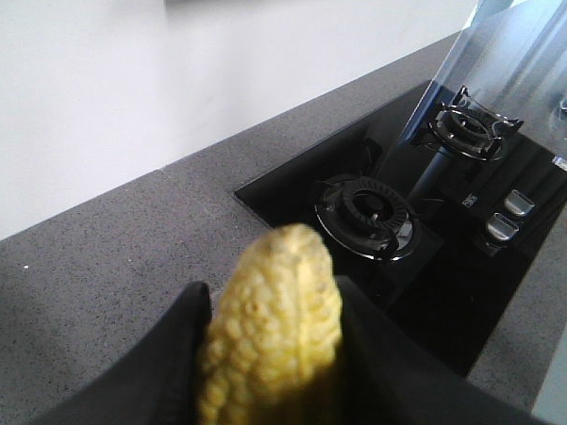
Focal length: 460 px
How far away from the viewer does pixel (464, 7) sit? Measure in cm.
135.0
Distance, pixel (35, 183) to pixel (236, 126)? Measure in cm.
35.2
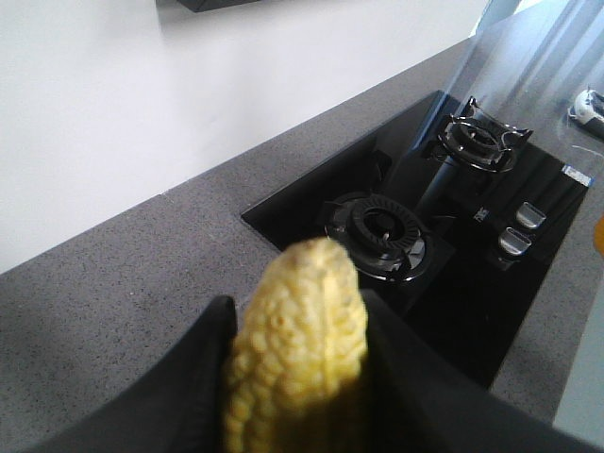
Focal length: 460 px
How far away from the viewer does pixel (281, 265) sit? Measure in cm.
10.1
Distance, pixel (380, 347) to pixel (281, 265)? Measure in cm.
2.6
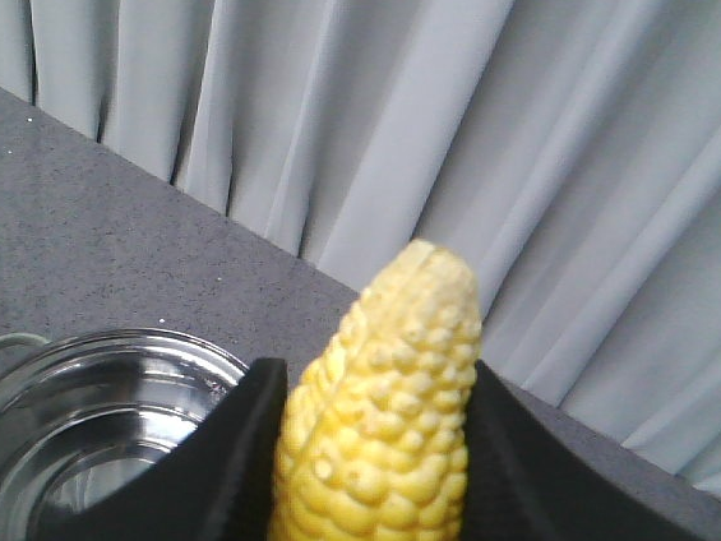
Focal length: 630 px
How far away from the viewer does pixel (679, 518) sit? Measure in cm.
69.5
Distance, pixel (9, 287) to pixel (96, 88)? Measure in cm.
31.3
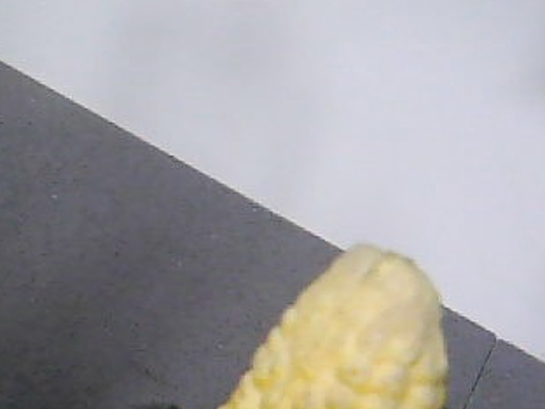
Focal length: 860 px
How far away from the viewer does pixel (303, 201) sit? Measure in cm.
91.4
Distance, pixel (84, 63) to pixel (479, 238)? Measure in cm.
46.6
